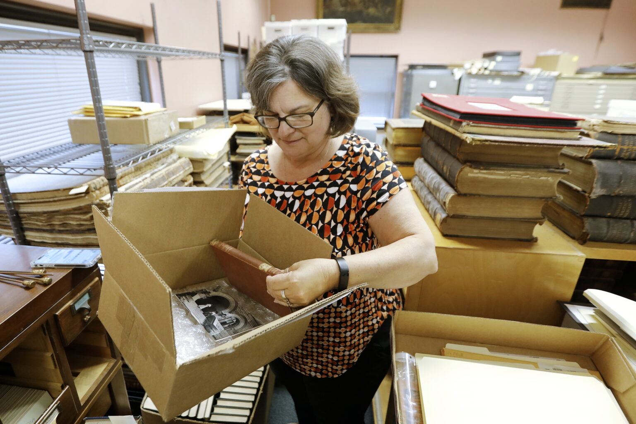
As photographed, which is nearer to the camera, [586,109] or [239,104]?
[239,104]

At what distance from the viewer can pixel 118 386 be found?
1.18 meters

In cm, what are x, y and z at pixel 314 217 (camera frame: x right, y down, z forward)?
(-1, 1, 93)

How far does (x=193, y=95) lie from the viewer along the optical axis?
2.77m

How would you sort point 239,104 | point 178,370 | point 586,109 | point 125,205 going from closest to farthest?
point 178,370 → point 125,205 → point 239,104 → point 586,109

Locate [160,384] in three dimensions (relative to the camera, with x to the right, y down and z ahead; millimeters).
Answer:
(-228, 249, 496)

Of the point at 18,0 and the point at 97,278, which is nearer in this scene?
the point at 97,278

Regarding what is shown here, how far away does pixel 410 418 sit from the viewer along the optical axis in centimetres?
73

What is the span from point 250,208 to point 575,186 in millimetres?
1135

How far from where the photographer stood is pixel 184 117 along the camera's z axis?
2.39 metres

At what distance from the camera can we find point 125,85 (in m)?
2.12

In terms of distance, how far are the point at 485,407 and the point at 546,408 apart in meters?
0.13

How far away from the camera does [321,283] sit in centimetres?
65

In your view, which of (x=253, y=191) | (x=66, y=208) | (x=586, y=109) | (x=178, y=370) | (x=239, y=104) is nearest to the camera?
(x=178, y=370)

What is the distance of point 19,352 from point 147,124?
93 cm

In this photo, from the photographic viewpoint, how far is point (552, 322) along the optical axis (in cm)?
121

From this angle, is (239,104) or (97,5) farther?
(239,104)

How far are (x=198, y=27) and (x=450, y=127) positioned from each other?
8.06ft

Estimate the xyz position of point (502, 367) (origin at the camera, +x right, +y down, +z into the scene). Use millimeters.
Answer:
(442, 375, 825)

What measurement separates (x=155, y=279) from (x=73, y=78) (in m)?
1.82

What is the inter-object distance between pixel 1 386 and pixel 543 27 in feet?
22.6

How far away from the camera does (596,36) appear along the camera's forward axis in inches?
206

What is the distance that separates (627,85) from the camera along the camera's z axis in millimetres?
4281
